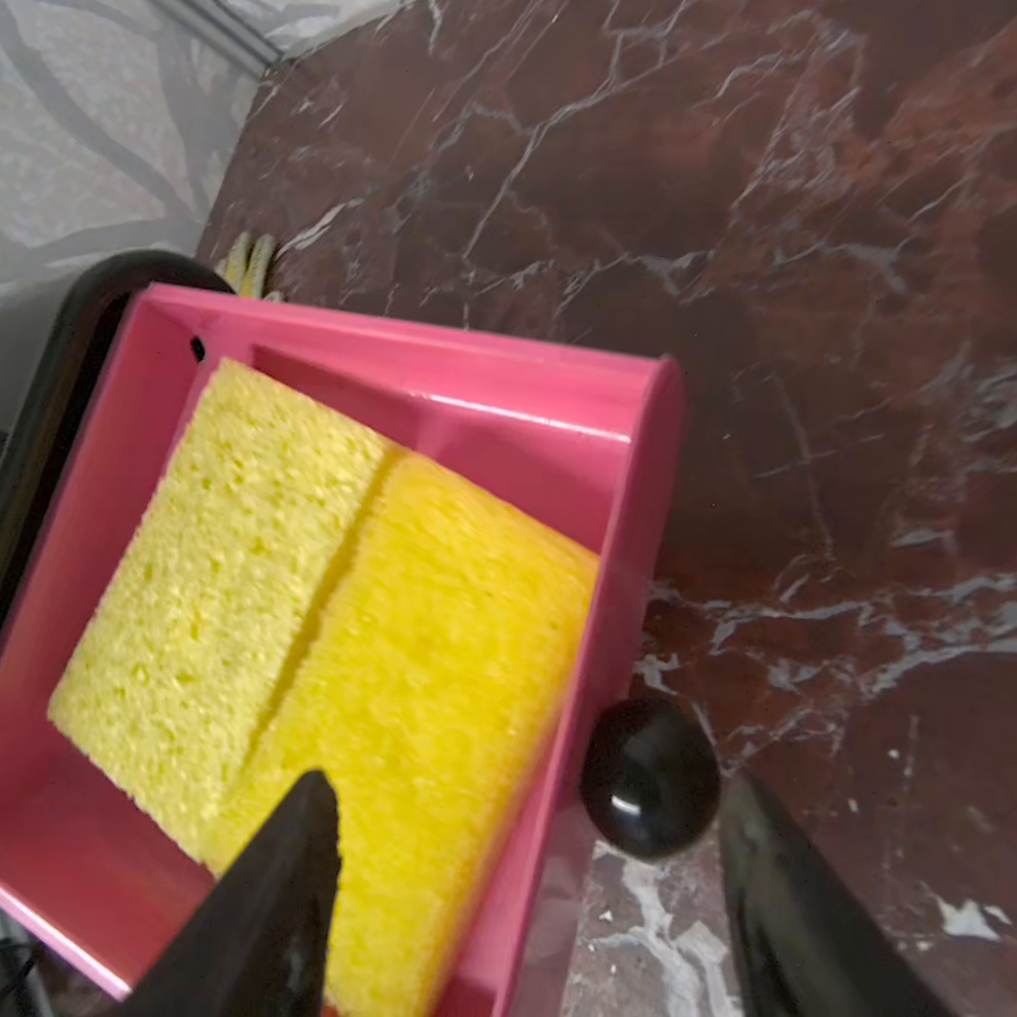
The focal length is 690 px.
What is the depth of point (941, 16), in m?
0.26
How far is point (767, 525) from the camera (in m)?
0.24
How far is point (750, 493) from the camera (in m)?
0.25
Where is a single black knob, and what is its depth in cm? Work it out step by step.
Pixel: (646, 776)
Opposite edges: (585, 808), (713, 744)
Span in pixels = sqrt((713 - 585)^2 + (808 - 744)^2) = 143 px
Actual span: about 2.9 cm
Depth = focal length * actual span / span in pixels = 690 * 2.9 / 143 = 14.0 cm
